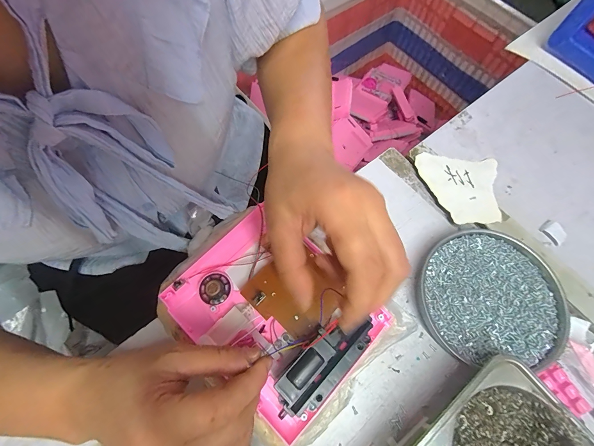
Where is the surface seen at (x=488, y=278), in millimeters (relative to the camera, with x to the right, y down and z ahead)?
(200, 58, 309)

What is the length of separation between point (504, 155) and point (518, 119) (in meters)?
0.070

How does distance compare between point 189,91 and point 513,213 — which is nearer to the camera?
point 189,91

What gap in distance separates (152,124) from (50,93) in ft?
0.199

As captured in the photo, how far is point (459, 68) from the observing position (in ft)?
3.442

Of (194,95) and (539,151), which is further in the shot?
(539,151)

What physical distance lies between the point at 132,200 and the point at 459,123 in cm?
39.3

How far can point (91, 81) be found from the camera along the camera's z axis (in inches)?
7.16

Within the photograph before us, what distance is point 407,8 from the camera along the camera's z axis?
3.550ft

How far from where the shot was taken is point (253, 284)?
0.270 m

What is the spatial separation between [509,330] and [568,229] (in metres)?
0.146

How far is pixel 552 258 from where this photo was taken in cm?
31.8

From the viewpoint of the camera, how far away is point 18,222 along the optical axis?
0.667 feet

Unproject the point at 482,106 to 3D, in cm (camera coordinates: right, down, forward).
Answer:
(24.6, -15.4, 39.3)

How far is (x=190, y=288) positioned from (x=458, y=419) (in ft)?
0.820

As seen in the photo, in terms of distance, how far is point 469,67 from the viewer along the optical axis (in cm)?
103.0

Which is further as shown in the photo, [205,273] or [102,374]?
[205,273]

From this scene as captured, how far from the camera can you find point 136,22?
17.8 centimetres

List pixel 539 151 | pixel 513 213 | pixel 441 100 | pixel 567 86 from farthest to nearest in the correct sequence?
1. pixel 441 100
2. pixel 567 86
3. pixel 539 151
4. pixel 513 213

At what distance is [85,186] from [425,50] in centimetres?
128.6

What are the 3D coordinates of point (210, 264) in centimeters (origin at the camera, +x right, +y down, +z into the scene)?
(-8.2, 4.0, 28.0)

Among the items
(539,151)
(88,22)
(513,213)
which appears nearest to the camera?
(88,22)

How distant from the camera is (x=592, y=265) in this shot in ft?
1.046
